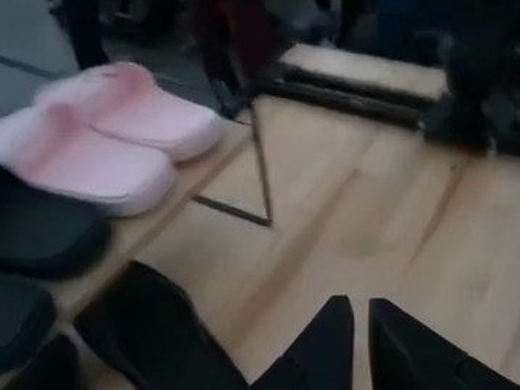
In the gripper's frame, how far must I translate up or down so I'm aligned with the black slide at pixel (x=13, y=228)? Down: 6.9 cm.
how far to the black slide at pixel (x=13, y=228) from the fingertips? Approx. 39.1 cm.
